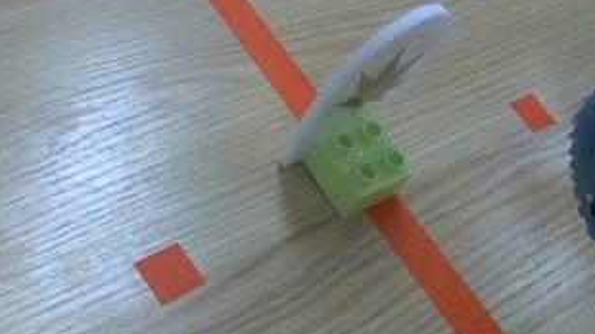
[INFO] width of the lime-green toy brick in scene (inches): 1.4
[INFO] viewer distance to the lime-green toy brick (inches): 12.2
